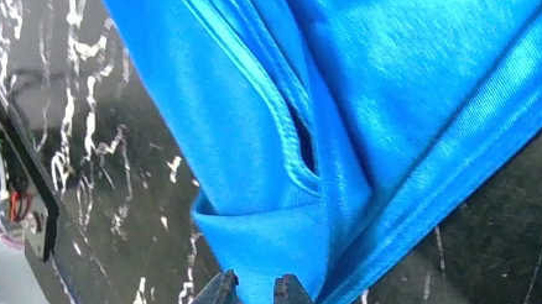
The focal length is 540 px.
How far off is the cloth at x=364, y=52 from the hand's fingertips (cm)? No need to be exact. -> approximately 8 cm
